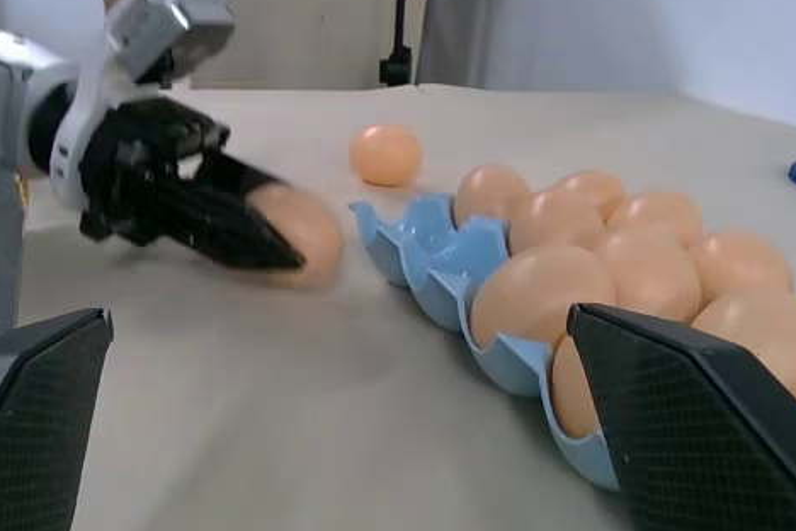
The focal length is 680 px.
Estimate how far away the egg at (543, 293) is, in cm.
23.1
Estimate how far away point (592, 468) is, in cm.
18.6
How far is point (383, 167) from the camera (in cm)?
43.4
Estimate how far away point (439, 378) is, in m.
0.254
